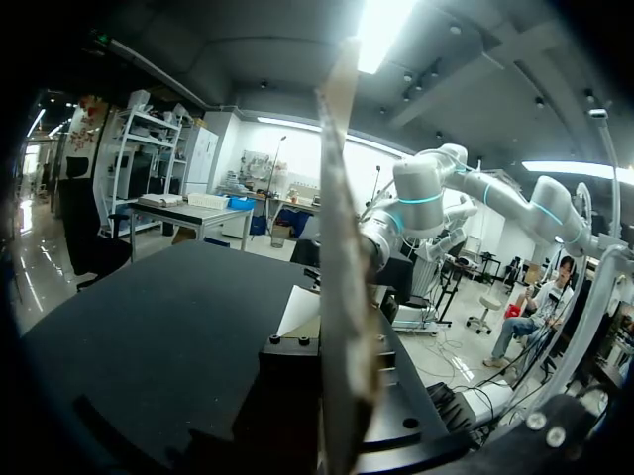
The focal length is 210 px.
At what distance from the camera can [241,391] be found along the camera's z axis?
206mm

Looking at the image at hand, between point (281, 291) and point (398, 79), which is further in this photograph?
point (398, 79)

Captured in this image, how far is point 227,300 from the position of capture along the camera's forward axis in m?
0.406

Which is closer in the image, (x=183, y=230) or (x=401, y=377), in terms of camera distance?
(x=401, y=377)

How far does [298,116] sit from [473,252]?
5147 millimetres

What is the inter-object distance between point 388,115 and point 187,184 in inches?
165.40

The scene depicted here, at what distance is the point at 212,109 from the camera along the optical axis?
326.3cm

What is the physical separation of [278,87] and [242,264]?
4.461m

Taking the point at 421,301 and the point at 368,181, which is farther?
the point at 368,181

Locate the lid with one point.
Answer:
[343,297]

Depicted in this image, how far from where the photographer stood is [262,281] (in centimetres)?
53.9

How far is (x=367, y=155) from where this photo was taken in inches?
178.98

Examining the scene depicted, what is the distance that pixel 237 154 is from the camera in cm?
423.2

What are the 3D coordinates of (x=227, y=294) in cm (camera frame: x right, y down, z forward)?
(-22.6, 11.3, 42.8)

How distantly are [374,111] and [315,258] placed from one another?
414.8 centimetres

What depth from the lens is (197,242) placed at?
674 mm

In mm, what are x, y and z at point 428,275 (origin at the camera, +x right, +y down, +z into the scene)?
(981, 294, 1824)

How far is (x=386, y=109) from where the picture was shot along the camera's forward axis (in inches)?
139.71
